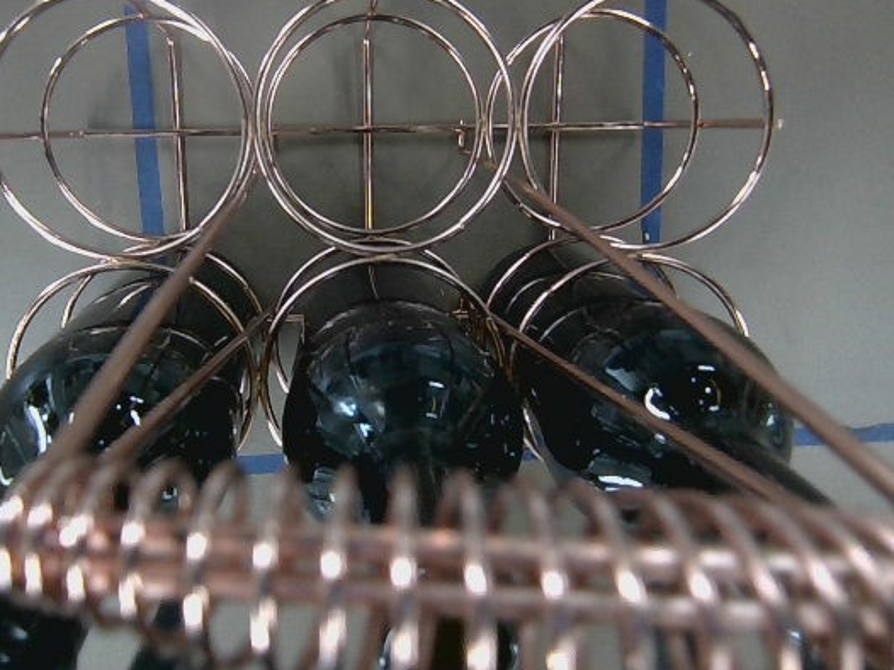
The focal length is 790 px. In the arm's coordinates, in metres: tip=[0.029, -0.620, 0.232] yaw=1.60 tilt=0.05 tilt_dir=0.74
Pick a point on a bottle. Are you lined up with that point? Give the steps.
Bottle: at (597, 322)
Spot straight below the gripper: (411, 607)
Gap right in the image ≈ 0.068 m
Gap up in the image ≈ 0.043 m
Image right, in the arm's axes = (cos(yaw), sin(yaw)) = (cos(1.60), sin(1.60)) = (-0.029, 1.000)
Image up, in the arm's axes = (-sin(yaw), cos(yaw)) = (-1.000, -0.029)
Move = gap right · image right + gap up · image up = 0.068 · (-0.029, 1.000) + 0.043 · (-1.000, -0.029) = (-0.045, 0.067) m
New position = tip + move = (0.029, -0.620) + (-0.045, 0.067) = (-0.016, -0.553) m
Distance to move = √((-0.045)² + 0.067²) = 0.081 m
Lined up (within 0.02 m)? 0.081 ≥ 0.02, so no
